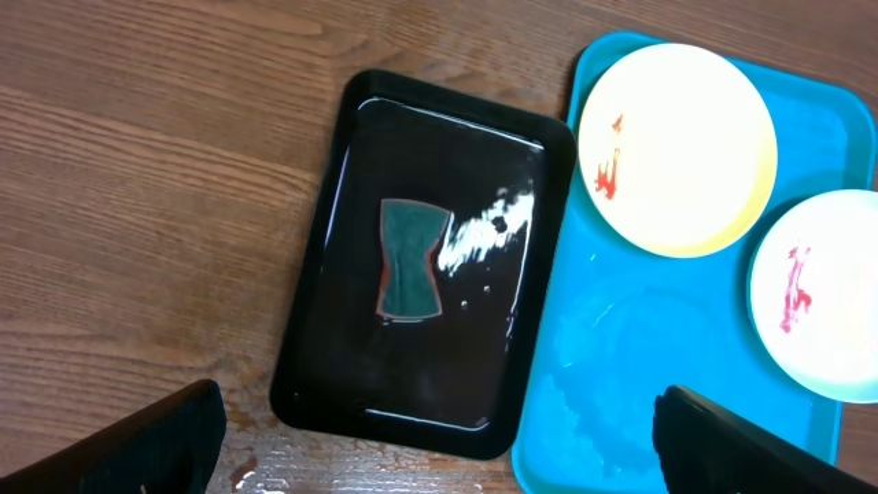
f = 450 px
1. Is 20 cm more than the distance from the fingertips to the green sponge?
no
